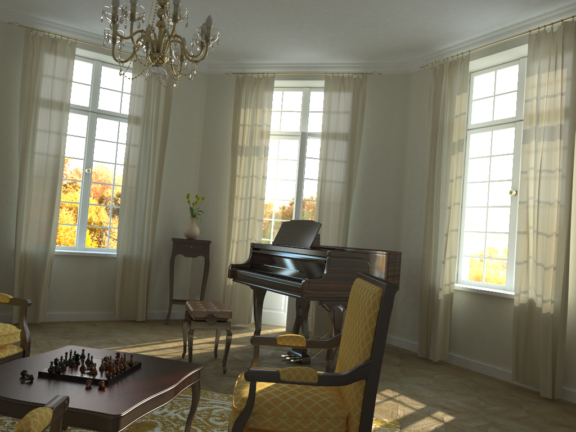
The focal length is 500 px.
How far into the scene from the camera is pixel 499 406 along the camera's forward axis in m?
4.09

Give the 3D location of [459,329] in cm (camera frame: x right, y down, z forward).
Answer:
(188, 125, 547)

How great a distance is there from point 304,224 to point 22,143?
3.42 metres

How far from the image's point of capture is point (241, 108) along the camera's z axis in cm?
681

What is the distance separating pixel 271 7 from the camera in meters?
5.14

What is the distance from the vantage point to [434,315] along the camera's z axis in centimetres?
557

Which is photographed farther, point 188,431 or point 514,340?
point 514,340

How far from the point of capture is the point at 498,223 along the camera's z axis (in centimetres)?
554

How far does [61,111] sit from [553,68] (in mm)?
5310

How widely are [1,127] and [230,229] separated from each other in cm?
299

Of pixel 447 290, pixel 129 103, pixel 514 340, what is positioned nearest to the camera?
pixel 514 340

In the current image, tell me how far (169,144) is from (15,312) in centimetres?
281

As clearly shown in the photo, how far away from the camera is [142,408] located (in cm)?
219

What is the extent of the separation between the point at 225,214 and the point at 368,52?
2.85 meters

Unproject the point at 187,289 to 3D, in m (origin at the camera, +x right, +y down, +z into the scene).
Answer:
(-1.42, 1.04, 7.00)

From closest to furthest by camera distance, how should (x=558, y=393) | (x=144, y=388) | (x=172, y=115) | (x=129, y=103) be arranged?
(x=144, y=388)
(x=558, y=393)
(x=129, y=103)
(x=172, y=115)

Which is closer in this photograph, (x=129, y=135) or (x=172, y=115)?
(x=129, y=135)

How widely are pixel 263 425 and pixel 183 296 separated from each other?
5.09 meters

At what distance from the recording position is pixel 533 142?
4.81 meters

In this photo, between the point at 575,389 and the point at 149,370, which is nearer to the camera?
the point at 149,370

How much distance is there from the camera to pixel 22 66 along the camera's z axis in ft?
18.9

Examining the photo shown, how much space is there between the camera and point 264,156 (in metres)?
6.69

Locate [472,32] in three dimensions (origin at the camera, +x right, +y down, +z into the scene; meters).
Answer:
(1.99, -1.98, 5.38)
